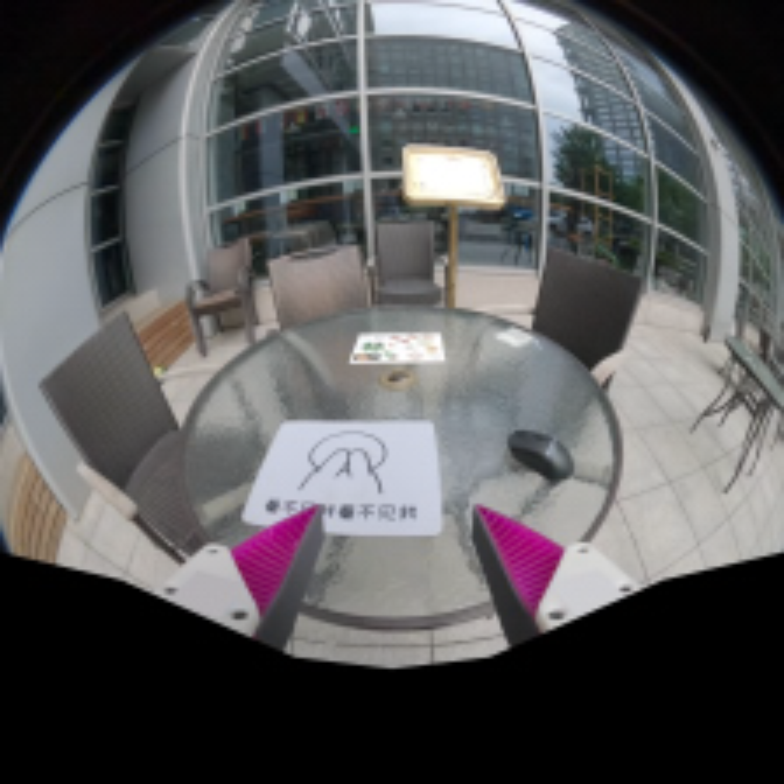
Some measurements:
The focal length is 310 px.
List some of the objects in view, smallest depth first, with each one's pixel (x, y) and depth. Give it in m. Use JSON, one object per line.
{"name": "black computer mouse", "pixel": [540, 453], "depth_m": 0.389}
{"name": "small white card", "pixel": [379, 477], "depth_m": 0.422}
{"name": "black metal table", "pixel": [498, 376], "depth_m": 0.625}
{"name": "small white card", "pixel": [372, 348], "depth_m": 0.759}
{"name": "gold sign stand", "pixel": [432, 176], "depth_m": 1.058}
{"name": "brown wicker chair", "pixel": [589, 309], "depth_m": 1.109}
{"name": "brown wicker chair", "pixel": [309, 285], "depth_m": 1.496}
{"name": "wooden bench", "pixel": [166, 334], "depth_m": 2.443}
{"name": "brown wicker chair", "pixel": [404, 260], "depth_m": 2.548}
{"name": "brown wicker chair", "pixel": [225, 285], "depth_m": 2.709}

